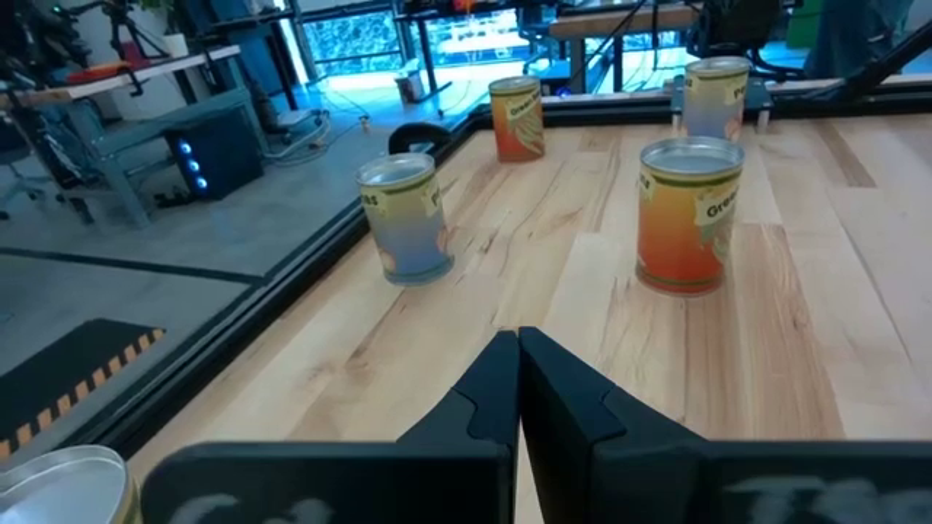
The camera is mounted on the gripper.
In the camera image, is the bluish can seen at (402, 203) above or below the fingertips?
Above
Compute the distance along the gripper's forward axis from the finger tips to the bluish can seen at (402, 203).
27.7cm
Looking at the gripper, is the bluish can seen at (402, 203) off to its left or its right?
Left
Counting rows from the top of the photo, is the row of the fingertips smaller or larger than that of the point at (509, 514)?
Smaller
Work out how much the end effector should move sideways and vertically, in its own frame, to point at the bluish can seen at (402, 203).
Left 6.6cm, down 2.6cm
